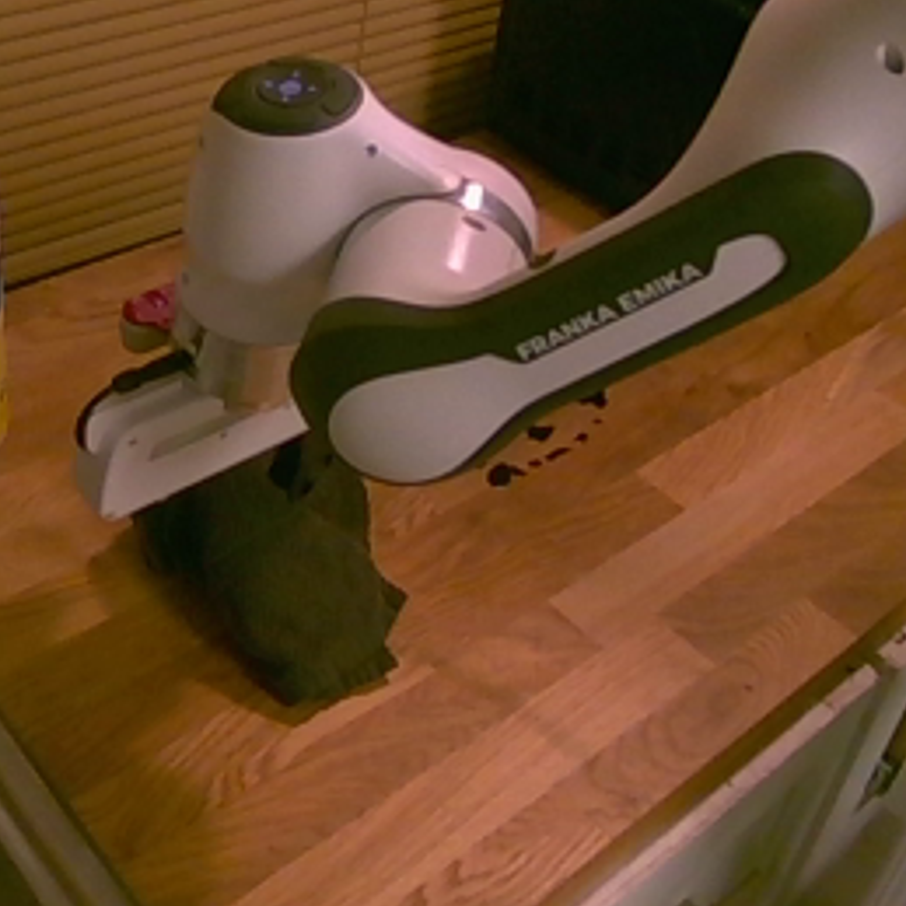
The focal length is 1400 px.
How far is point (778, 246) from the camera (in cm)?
54.2
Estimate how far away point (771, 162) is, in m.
0.535
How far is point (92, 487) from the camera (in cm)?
75.8
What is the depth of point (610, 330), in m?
0.570
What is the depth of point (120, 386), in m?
0.721
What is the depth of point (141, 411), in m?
0.732
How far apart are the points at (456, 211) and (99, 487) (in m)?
0.250
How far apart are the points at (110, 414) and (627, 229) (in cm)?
30.1
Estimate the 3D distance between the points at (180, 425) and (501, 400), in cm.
21.7
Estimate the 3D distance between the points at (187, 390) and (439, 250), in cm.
18.2
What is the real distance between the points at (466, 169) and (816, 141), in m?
0.187
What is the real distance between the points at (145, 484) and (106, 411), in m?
0.061
